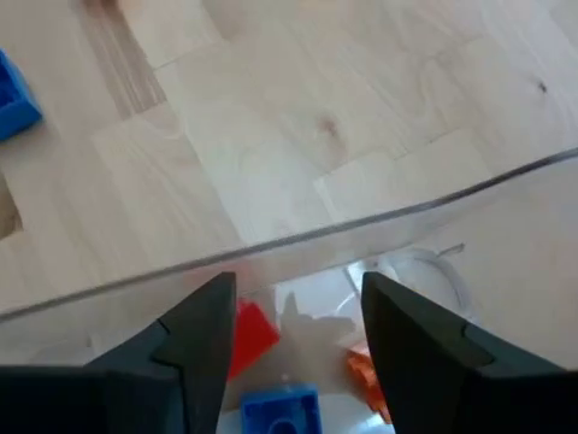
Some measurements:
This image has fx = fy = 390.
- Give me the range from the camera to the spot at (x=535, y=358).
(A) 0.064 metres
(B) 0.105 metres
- A
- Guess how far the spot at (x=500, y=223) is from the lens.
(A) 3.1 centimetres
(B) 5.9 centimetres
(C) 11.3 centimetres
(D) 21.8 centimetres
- D
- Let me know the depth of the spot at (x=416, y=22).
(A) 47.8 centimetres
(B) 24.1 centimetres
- B
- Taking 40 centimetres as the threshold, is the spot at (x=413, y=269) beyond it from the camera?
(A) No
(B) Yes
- A
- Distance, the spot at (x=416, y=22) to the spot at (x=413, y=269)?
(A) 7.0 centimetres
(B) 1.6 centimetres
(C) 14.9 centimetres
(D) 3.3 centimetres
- C
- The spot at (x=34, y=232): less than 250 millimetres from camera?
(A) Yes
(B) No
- A
